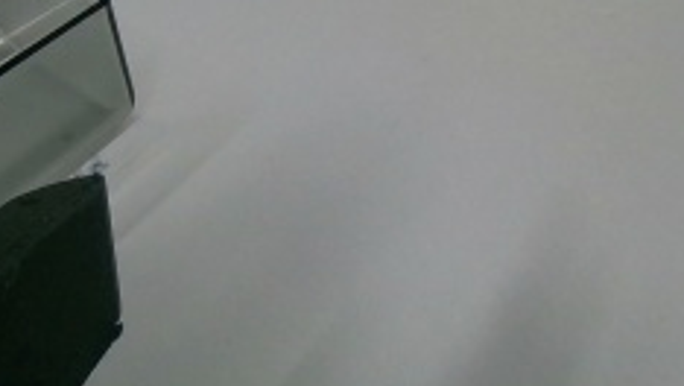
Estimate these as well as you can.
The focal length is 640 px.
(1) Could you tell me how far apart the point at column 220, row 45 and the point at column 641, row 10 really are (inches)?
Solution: 5.9 in.
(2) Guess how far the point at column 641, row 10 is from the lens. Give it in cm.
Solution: 22.1 cm.
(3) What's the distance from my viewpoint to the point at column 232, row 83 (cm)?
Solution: 19.3 cm.
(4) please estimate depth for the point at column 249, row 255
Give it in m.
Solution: 0.161 m.
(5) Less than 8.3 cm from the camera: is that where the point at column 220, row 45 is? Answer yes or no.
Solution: No.
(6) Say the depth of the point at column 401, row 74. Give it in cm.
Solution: 19.8 cm.
